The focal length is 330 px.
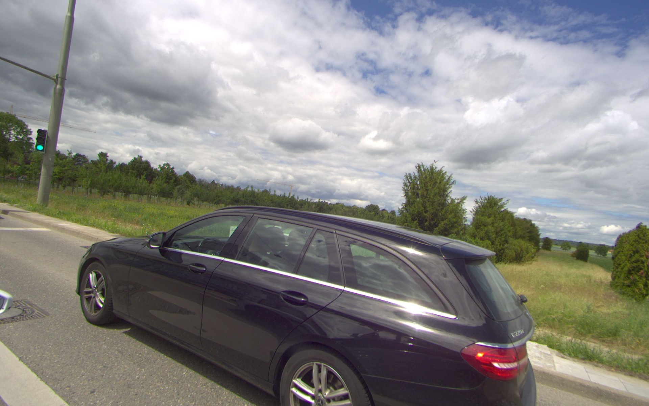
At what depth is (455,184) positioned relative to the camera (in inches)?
635

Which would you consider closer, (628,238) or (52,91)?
(52,91)

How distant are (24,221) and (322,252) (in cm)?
1219

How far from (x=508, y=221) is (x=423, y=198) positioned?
24.3 metres

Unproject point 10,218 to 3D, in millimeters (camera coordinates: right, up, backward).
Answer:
(-10662, -204, -11294)

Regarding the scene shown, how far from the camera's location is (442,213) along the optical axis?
1558cm

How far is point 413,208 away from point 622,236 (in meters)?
15.1

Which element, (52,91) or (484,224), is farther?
(484,224)

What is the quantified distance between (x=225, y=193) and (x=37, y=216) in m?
60.9

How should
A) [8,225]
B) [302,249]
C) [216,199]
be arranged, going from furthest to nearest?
[216,199] > [8,225] > [302,249]

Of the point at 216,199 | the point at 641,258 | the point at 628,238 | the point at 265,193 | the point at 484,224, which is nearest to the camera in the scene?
the point at 641,258

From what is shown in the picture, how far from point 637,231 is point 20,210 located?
90.6ft

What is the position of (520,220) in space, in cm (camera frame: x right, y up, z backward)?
(2755, -112, -4720)

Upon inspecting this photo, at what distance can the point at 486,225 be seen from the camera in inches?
1045

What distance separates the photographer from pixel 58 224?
33.9 feet

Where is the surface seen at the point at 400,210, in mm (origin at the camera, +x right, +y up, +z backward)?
(3698, 54, -16567)

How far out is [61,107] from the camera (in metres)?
13.8

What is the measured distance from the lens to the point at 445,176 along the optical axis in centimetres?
1549

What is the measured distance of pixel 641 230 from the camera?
54.6 feet

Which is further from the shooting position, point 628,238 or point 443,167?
point 628,238

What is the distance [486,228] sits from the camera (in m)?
26.2

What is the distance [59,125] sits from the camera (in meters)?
13.8

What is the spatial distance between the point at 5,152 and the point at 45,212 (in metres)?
80.3
